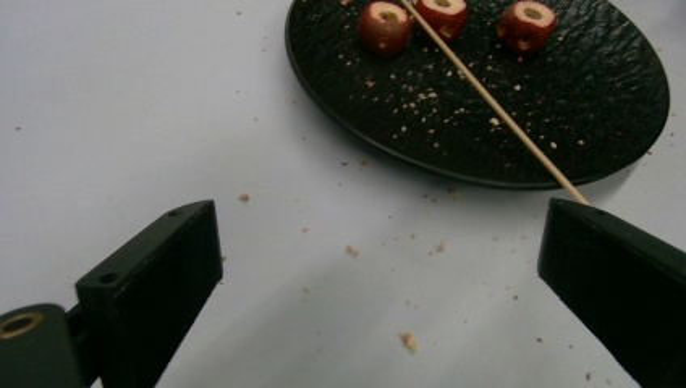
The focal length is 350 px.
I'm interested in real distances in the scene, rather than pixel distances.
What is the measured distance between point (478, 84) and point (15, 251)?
22.8cm

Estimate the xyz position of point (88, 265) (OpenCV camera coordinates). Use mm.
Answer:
(-102, 29, 140)

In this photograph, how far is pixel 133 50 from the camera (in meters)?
0.207

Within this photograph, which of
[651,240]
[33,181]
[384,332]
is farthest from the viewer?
[33,181]

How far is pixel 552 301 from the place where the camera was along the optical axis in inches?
5.61

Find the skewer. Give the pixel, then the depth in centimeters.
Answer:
(500,110), 17.9 centimeters

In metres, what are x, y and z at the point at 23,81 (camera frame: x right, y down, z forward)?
(-0.174, -0.061, 0.190)

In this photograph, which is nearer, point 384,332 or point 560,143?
point 384,332

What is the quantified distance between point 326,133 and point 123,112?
106mm

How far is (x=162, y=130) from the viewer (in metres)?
0.178

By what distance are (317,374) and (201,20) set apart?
0.722 ft

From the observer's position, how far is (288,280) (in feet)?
0.464

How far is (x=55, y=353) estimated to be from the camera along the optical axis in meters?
0.048

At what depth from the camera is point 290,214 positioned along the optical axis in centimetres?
15.7

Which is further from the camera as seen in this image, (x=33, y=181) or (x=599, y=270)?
(x=33, y=181)

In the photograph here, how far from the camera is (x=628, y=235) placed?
72 millimetres

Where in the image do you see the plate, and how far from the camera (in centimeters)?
[421,131], 16.7 centimeters

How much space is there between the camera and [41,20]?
217 mm

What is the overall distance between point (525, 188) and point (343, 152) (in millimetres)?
83
